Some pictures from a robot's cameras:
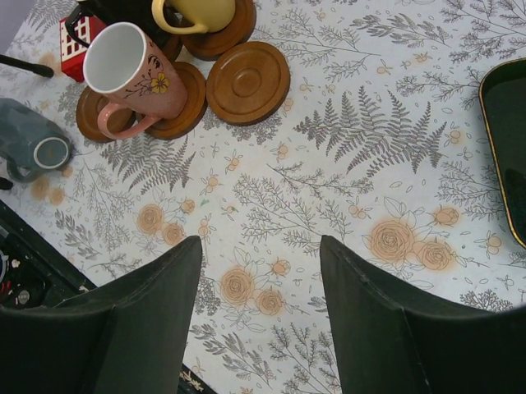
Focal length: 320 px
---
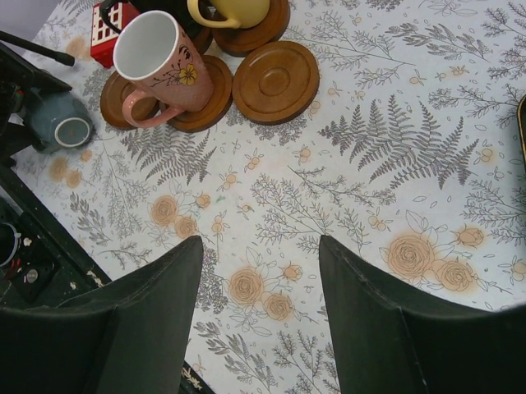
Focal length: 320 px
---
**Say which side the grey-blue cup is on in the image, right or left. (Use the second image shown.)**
left

